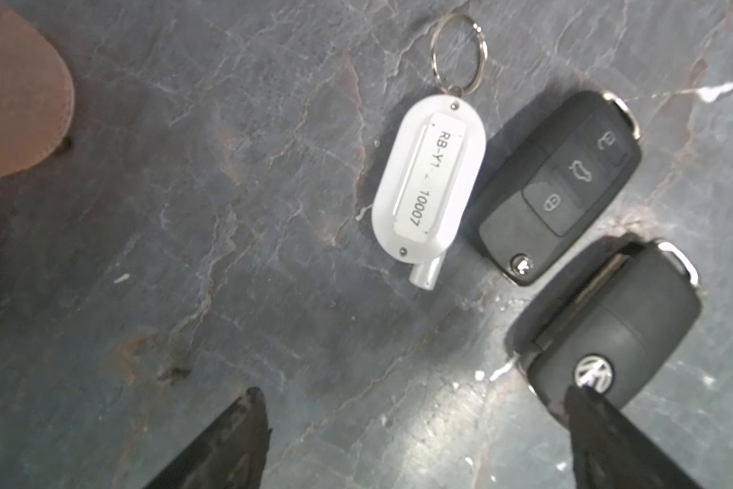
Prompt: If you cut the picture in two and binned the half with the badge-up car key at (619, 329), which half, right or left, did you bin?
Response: Right

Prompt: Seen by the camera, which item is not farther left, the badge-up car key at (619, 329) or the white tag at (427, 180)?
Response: The badge-up car key

